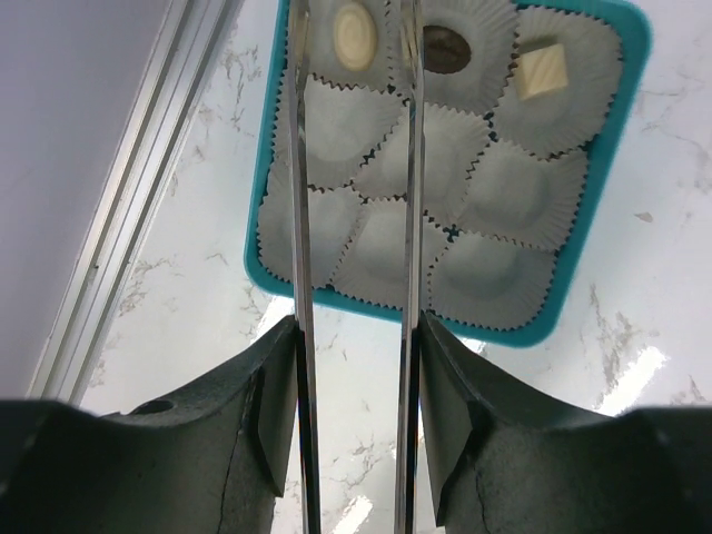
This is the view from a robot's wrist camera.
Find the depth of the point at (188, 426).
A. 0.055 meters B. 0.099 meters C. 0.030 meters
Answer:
A
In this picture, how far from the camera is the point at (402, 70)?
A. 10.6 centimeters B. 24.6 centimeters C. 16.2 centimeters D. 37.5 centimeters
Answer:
B
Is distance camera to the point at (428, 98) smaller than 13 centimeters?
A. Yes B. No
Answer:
B
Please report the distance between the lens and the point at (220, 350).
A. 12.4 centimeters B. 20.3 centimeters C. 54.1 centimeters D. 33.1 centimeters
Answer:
D
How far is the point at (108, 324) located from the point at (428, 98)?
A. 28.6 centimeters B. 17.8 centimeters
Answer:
A
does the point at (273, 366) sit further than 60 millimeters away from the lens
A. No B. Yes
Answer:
B
